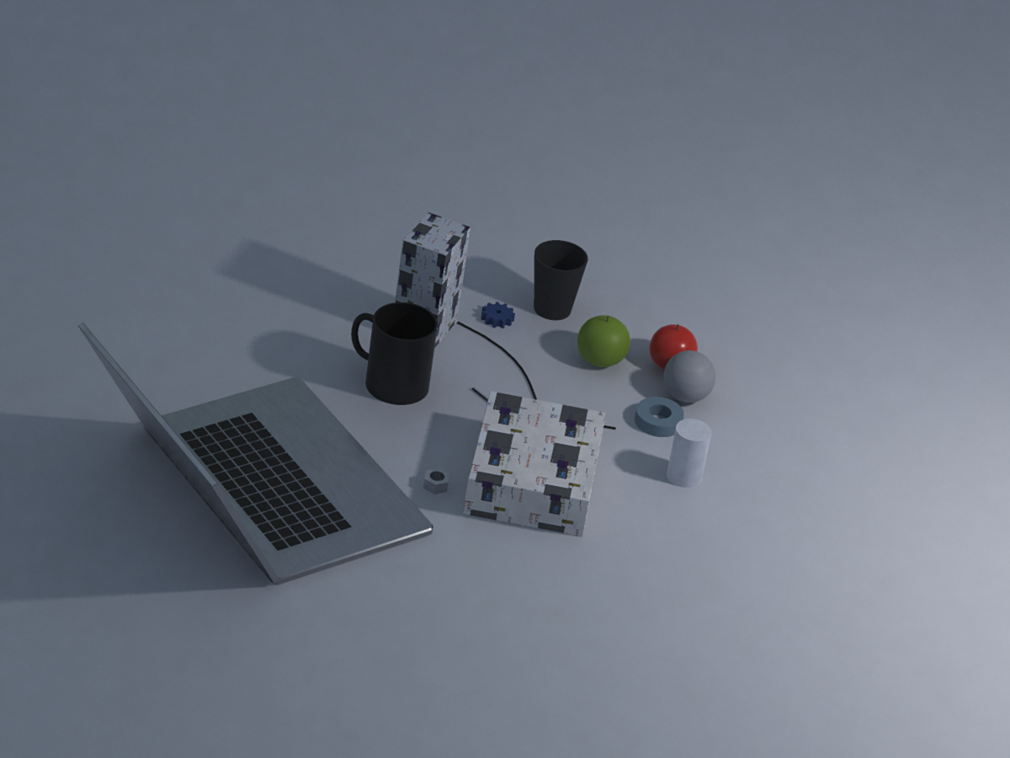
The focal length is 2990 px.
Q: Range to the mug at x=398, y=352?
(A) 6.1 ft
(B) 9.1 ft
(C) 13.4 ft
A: (C)
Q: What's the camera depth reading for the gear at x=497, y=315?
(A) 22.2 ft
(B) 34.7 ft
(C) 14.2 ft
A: (C)
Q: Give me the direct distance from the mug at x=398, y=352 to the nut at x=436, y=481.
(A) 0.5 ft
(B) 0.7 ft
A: (B)
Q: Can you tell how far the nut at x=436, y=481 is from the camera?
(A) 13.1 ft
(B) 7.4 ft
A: (A)
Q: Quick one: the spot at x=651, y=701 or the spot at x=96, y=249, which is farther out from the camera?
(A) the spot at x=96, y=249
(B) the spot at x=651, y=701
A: (A)
